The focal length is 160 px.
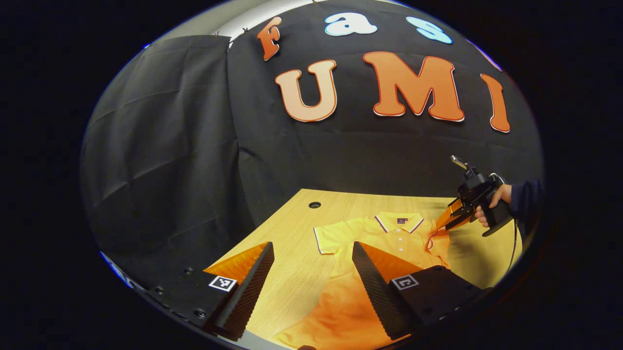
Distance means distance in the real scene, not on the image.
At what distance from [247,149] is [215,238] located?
0.618m

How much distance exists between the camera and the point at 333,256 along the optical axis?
39.3 centimetres

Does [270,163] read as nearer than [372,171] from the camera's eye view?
No

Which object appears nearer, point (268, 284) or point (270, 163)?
point (268, 284)

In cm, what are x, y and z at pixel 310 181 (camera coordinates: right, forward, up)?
(-0.3, 83.8, -1.8)

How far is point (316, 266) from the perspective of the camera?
1.197 ft

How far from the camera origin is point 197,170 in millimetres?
643

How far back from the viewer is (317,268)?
35.7cm

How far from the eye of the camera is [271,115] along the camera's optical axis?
2.463 feet

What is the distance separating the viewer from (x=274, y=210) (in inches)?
35.96

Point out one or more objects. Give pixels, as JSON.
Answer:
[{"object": "dark sleeve", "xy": [525, 201]}]

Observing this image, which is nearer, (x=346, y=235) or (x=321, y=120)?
(x=346, y=235)

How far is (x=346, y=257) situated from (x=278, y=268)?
19.6 cm

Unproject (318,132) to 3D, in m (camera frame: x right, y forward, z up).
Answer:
(0.034, 0.694, 0.241)

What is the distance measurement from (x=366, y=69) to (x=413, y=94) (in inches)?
8.58

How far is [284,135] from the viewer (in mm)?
779

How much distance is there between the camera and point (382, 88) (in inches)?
18.25

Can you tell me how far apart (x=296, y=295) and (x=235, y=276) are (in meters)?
0.309
